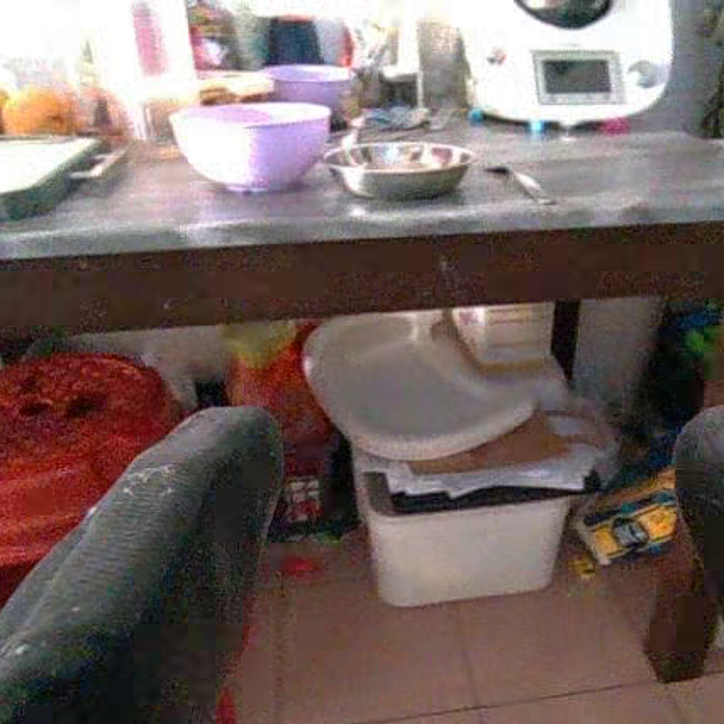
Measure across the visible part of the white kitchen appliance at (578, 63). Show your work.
True span ≈ 27.0 cm
Opposite edges: (468, 63), (670, 63)
Apparent span = 670 − 468 = 202 px
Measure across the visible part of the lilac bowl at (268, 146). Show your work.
True span ≈ 12.4 cm
Opposite edges: (182, 152), (326, 142)
Apparent span = √((326 − 182)² + (152 − 142)²) = 144 px
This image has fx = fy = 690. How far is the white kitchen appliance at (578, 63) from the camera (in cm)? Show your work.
Depth = focal length × true span ÷ apparent span = 690 × 27.0 ÷ 202 = 92.2 cm
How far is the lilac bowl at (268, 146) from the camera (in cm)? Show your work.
Depth = focal length × true span ÷ apparent span = 690 × 12.4 ÷ 144 = 59.4 cm
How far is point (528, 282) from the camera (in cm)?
62.0
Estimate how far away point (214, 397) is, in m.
1.210
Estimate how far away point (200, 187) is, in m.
0.634
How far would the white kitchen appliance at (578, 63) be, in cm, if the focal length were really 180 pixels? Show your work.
Depth = focal length × true span ÷ apparent span = 180 × 27.0 ÷ 202 = 24.1 cm
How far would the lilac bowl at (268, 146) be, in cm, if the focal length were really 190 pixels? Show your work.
Depth = focal length × true span ÷ apparent span = 190 × 12.4 ÷ 144 = 16.4 cm
